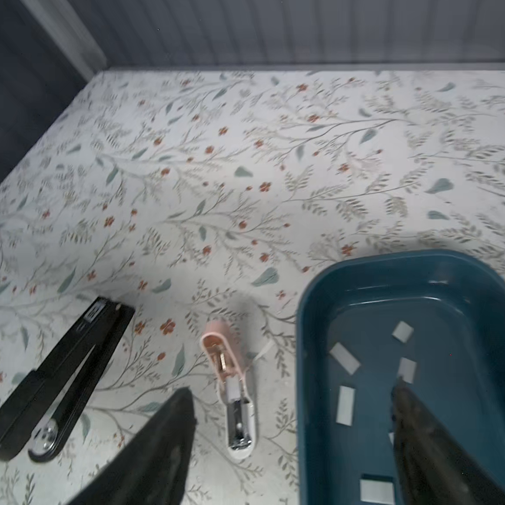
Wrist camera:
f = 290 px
Query: In an unmirrored copy of the camera image, which side of the long black stapler at (58,376) would the small pink stapler at (230,380) appear on: left or right?
Result: right
Query: If you stood behind the lens, would the long black stapler at (58,376) be on your right compared to the small pink stapler at (230,380)?
Result: no
